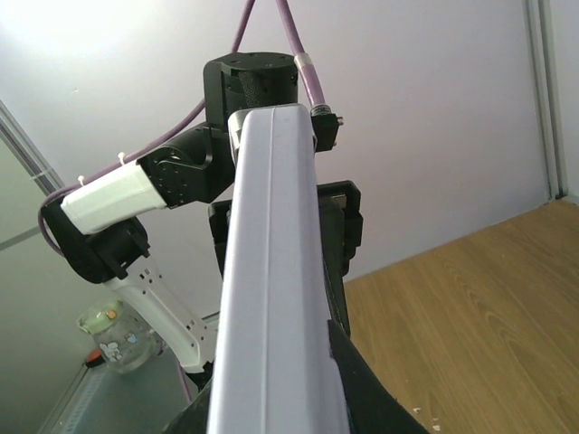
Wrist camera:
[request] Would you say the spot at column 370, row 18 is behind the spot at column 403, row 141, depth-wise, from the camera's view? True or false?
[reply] false
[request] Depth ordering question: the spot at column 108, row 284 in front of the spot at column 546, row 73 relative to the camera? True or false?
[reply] true
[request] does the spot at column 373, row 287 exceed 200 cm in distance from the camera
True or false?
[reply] false
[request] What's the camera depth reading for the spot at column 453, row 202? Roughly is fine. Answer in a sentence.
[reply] I'd say 82 cm.
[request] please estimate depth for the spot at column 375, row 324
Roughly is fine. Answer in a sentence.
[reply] I'd estimate 67 cm.
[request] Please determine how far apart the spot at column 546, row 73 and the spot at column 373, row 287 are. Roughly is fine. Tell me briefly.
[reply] roughly 55 cm
